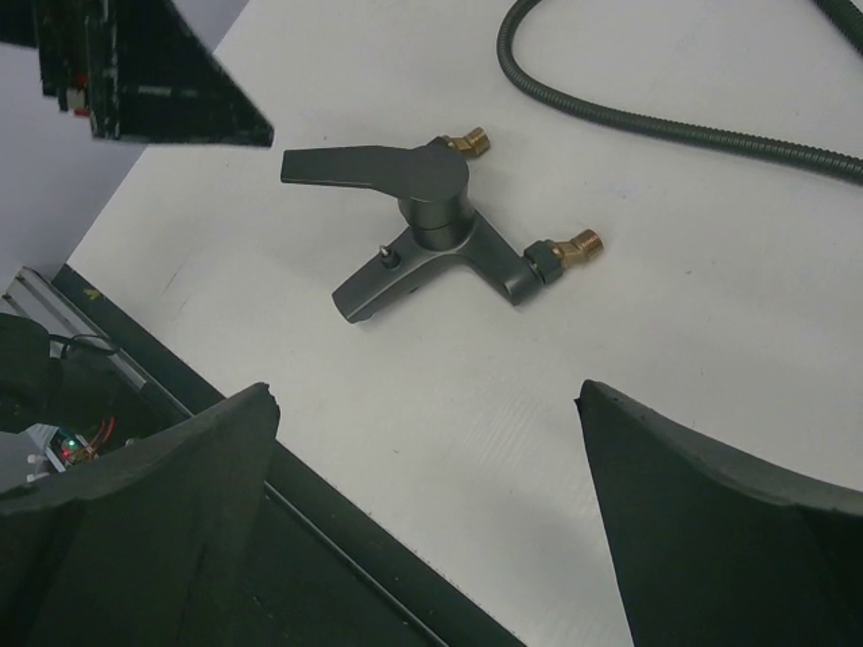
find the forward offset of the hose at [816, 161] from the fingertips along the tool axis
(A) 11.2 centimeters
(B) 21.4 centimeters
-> (B)
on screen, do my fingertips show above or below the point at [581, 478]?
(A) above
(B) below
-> (A)
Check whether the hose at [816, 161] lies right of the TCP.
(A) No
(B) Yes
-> (B)
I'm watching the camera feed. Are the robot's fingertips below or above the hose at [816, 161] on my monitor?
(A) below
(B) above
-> (A)
